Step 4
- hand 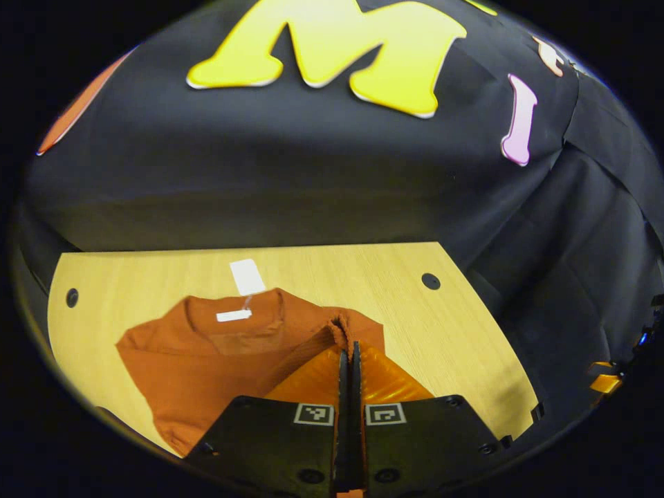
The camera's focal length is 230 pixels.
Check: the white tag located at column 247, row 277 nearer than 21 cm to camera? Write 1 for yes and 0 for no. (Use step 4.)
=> 0
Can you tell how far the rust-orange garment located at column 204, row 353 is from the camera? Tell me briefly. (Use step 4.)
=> 26.4 cm, roughly.
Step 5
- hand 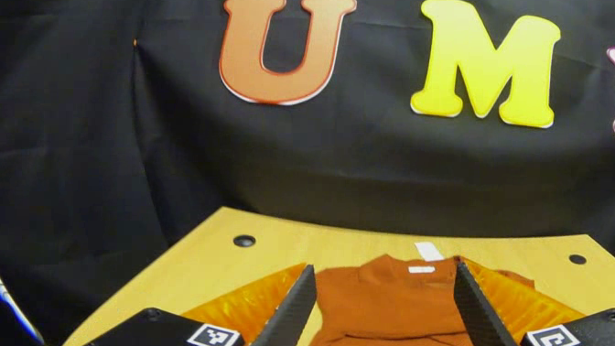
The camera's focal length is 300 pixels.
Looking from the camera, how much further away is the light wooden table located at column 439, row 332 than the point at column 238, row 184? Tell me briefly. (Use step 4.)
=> It's 6.9 cm farther away.
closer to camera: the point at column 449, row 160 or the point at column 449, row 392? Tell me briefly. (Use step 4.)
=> The point at column 449, row 392 is nearer.
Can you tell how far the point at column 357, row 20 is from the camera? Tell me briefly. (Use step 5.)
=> That's 53.1 cm.
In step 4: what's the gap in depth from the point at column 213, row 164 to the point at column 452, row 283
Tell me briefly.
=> It's 24.6 cm farther away.
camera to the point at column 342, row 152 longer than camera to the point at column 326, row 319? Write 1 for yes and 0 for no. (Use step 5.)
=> 1
